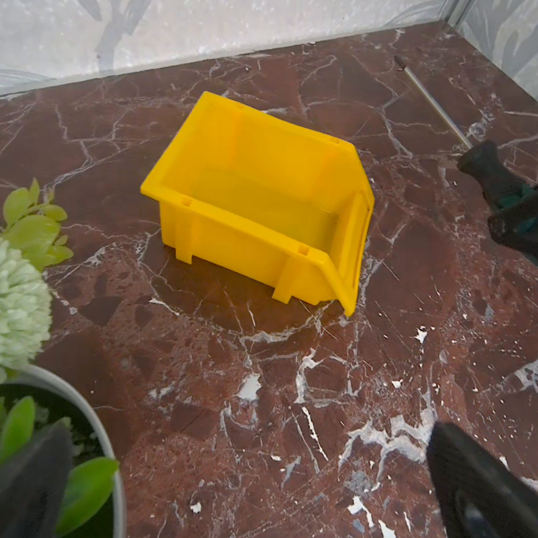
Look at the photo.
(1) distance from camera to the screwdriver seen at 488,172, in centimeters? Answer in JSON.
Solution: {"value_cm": 21.6}
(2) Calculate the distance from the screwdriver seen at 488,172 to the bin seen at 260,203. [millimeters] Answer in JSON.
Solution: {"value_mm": 201}
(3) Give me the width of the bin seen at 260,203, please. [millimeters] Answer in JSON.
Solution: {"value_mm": 128}
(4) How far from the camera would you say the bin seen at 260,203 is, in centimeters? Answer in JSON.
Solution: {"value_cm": 37.1}
